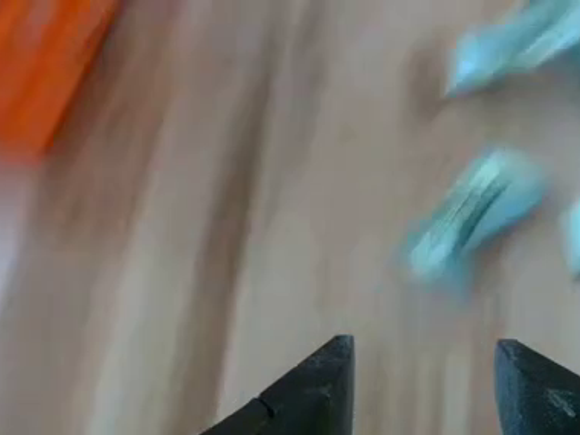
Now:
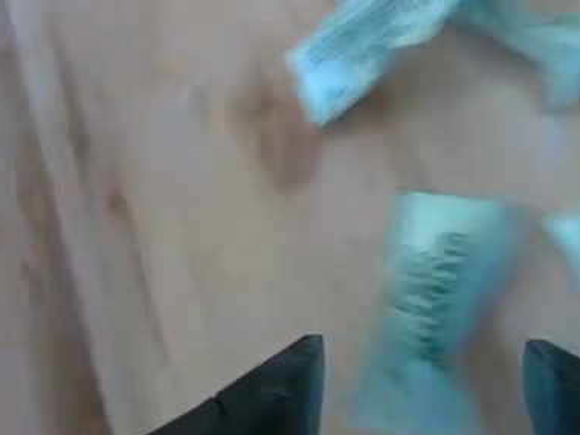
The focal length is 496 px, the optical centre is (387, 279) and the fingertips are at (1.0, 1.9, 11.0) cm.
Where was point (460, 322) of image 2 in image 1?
[479, 241]
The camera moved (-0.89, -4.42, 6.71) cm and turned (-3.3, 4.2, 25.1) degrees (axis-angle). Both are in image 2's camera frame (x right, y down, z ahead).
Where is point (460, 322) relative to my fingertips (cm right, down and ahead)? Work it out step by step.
Same point in image 1: (479, 241)
Lens distortion: small
With the camera's turn undone = (479, 241) rotated by (3.3, -4.2, -25.1) degrees = (413, 186)
Parallax in y = 186 - 322 = -136 px
Pixels from centre = 186 - 279 = -93 px
Depth = (focal length × move down - pixels from centre × move ahead) / parallax = (496 × (-4.42) - (-93) × 6.71) / (-136) = (-2192.32 - (-624.03)) / (-136) = -1568.29 / (-136) = 11.5 cm
Right of the camera = (x - centre x) × depth / focal length = (460 - 387) × 11.5 / 496 = 1.7 cm
Down from the camera = (y - centre y) × depth / focal length = (322 - 279) × 11.5 / 496 = 1.0 cm
From the fingertips = (right, down, depth) - fingertips = (1.7, 1.0, 11.5) - (1.0, 1.9, 11.0) = (0.7, -0.9, 0.5) cm
Between the fingers? maybe
